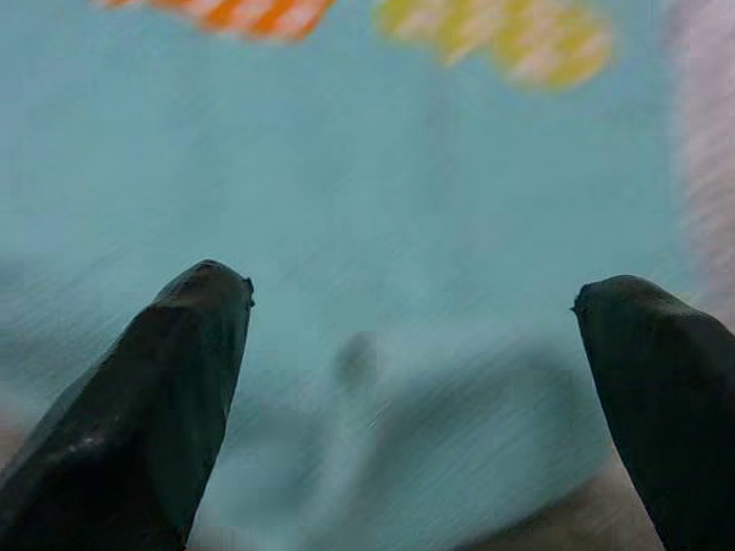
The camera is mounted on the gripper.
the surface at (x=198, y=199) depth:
16.7 cm
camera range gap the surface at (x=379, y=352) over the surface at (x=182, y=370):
6.5 cm
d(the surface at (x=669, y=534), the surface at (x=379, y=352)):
7.5 cm
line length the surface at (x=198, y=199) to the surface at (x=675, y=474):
15.0 cm
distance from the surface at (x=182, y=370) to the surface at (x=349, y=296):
7.9 cm
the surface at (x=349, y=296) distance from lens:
14.3 cm
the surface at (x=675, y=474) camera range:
7.0 cm
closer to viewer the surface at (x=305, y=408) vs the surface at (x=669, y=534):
The surface at (x=669, y=534)
